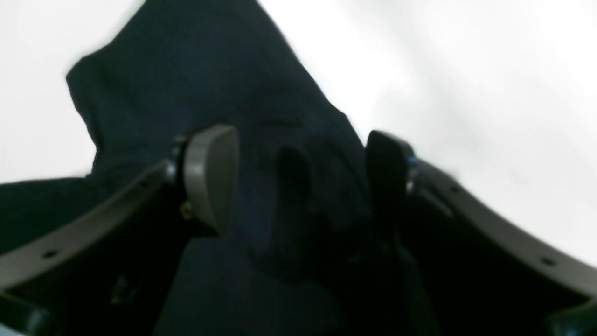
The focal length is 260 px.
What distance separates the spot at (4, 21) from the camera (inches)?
9.3

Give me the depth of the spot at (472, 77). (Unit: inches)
7.2

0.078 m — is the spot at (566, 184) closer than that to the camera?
No.

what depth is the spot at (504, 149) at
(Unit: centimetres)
17.8

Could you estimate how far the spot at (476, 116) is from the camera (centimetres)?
18.4

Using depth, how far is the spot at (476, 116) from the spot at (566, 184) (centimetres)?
7.1

